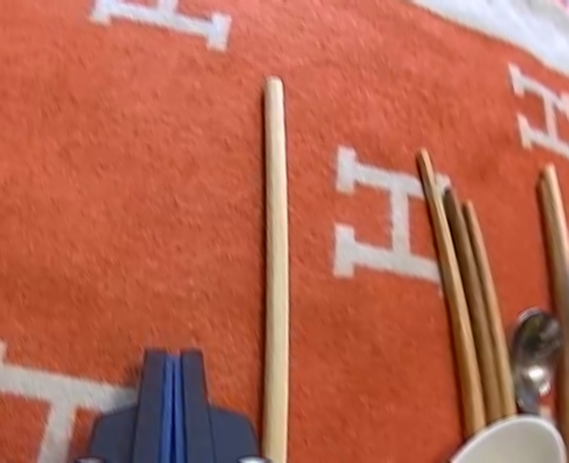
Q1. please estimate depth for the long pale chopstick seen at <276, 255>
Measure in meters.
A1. 0.149 meters.

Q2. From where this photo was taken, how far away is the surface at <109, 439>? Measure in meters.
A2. 0.091 meters.

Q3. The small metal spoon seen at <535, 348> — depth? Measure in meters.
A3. 0.166 meters.

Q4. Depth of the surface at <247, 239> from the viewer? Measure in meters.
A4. 0.150 meters.

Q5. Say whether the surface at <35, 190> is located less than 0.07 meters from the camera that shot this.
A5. Nope.

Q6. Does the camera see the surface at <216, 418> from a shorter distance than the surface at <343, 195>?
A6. Yep.

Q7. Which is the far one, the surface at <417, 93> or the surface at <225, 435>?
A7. The surface at <417, 93>.

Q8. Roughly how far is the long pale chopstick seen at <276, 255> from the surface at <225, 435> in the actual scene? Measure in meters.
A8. 0.063 meters.

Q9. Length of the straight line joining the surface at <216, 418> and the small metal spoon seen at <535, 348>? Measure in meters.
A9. 0.118 meters.

